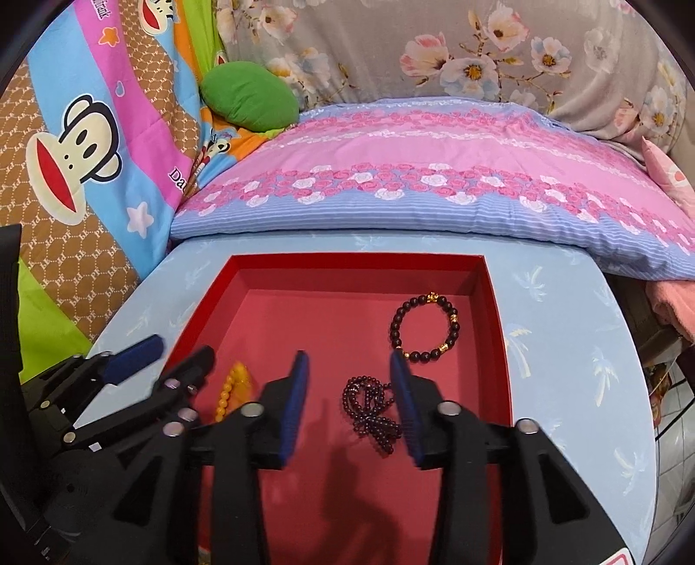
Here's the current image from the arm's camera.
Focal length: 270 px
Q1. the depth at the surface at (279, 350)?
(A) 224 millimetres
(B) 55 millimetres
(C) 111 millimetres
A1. A

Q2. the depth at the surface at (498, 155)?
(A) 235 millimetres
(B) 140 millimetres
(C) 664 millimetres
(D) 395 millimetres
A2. D

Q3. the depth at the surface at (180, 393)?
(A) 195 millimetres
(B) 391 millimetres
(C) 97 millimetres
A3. C

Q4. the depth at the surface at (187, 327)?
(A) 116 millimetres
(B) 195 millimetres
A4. B

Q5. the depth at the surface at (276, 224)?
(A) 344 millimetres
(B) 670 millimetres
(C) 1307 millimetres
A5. A

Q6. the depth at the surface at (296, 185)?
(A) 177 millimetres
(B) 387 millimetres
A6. B

